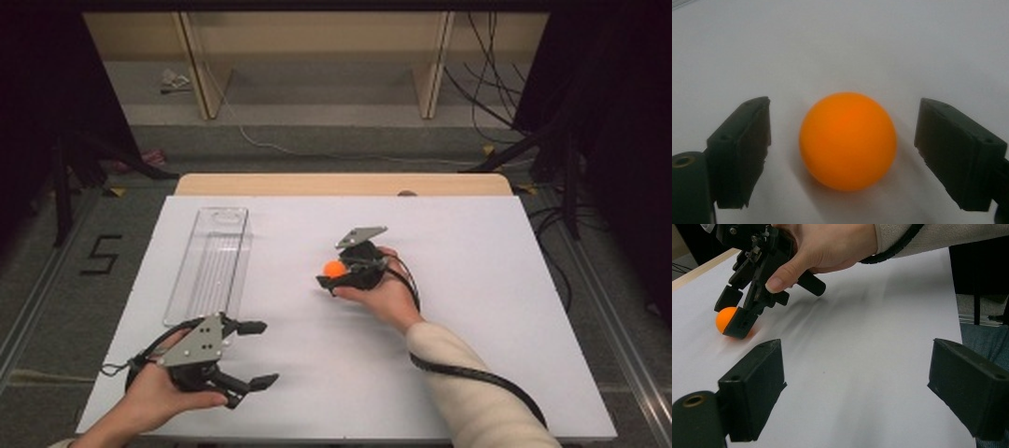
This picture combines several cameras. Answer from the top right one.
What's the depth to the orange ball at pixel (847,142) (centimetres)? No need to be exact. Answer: 9 cm.
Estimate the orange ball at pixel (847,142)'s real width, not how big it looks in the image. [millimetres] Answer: 40 mm.
